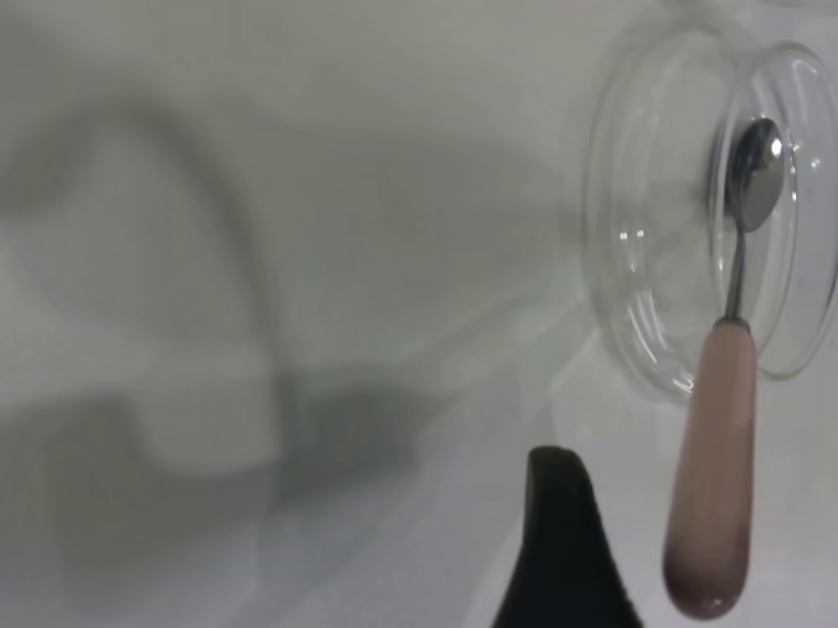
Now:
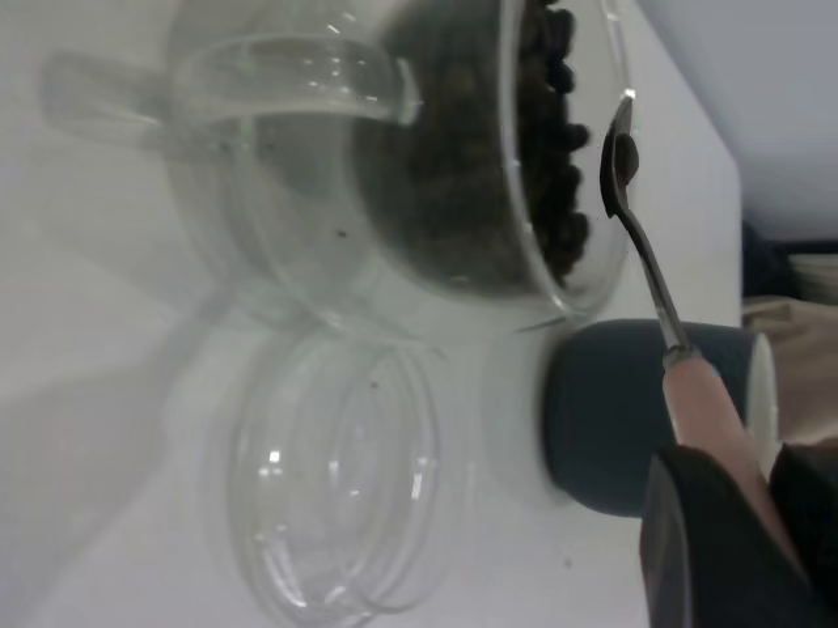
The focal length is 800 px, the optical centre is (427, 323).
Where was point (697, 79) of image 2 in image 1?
out of view
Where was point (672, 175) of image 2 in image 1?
out of view
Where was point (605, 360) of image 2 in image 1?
out of view
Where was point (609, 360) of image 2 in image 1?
out of view
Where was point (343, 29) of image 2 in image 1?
out of view
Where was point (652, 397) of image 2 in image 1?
out of view
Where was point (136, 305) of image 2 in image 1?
out of view
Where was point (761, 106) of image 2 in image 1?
out of view
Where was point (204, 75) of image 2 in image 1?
out of view
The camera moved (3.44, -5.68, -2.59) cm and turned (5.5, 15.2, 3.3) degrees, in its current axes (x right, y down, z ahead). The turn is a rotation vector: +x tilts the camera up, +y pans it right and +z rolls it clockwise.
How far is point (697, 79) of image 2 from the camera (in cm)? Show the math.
In image 1: out of view, so can't triangulate
Depth: about 65.4 cm
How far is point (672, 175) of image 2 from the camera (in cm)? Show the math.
In image 1: out of view, so can't triangulate
Depth: about 60.4 cm
